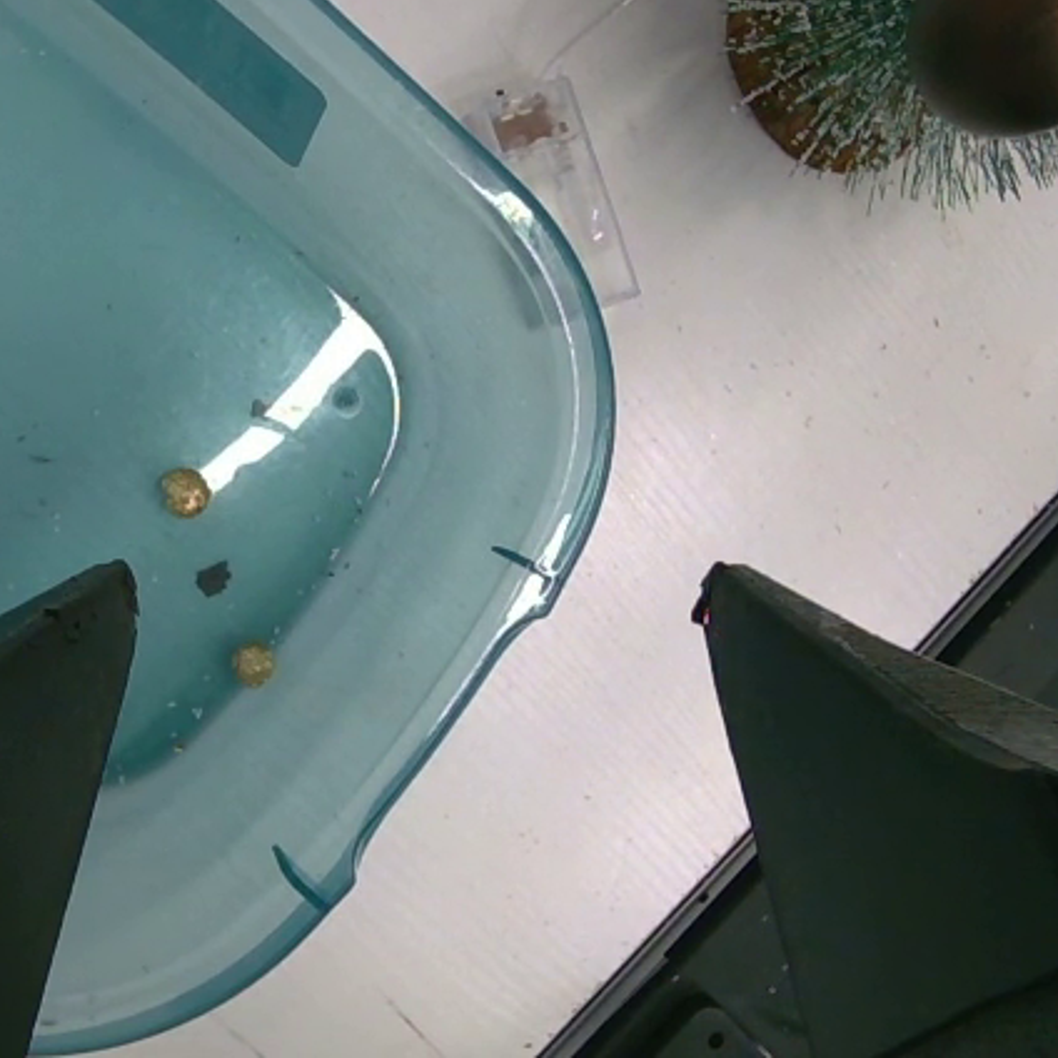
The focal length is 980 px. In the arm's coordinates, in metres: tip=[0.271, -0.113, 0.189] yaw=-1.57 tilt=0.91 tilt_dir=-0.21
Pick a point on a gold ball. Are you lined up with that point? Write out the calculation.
Gold ball: pixel (185, 490)
Where the gripper would land if lowered straight down: (281, 527)
Offset right in the image ≈ -0.030 m
Offset up in the image ≈ 0.012 m
Image right, in the arm's axes = (cos(yaw), sin(yaw)) = (cos(-1.57), sin(-1.57)) = (0.001, -1.000)
Image up, in the arm's axes = (-sin(yaw), cos(yaw)) = (1.000, 0.001)
Move = offset right × image right + offset up × image up = -0.030 × (0.001, -1.000) + 0.012 × (1.000, 0.001) = (0.012, 0.030) m
Target = tip + move = (0.271, -0.113) + (0.012, 0.030) = (0.283, -0.083) m
Distance to move = √(0.012² + 0.030²) = 0.032 m
Lined up (within 0.02 m)? 0.032 ≥ 0.02, so no
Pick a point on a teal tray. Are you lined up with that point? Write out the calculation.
Teal tray: pixel (31, 208)
Where the gripper would land if lowered straight down: (281, 527)
Offset right in the image ≈ -0.076 m
Offset up in the image ≈ 0.098 m
Image right, in the arm's axes = (cos(yaw), sin(yaw)) = (cos(-1.57), sin(-1.57)) = (0.001, -1.000)
Image up, in the arm's axes = (-sin(yaw), cos(yaw)) = (1.000, 0.001)
Move = offset right × image right + offset up × image up = -0.076 × (0.001, -1.000) + 0.098 × (1.000, 0.001) = (0.098, 0.076) m
Target = tip + move = (0.271, -0.113) + (0.098, 0.076) = (0.369, -0.037) m
Distance to move = √(0.098² + 0.076²) = 0.124 m
Lined up (within 0.02 m)? 0.124 ≥ 0.02, so no
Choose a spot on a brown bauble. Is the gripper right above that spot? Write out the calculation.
Brown bauble: pixel (1029, 21)
Where the gripper would land if lowered straight down: (281, 527)
Offset right in the image ≈ 0.136 m
Offset up in the image ≈ 0.112 m
Image right, in the arm's axes = (cos(yaw), sin(yaw)) = (cos(-1.57), sin(-1.57)) = (0.001, -1.000)
Image up, in the arm's axes = (-sin(yaw), cos(yaw)) = (1.000, 0.001)
Move = offset right × image right + offset up × image up = 0.136 × (0.001, -1.000) + 0.112 × (1.000, 0.001) = (0.112, -0.136) m
Target = tip + move = (0.271, -0.113) + (0.112, -0.136) = (0.383, -0.249) m
Distance to move = √(0.112² + (-0.136)²) = 0.176 m
Lined up (within 0.02 m)? 0.176 ≥ 0.02, so no
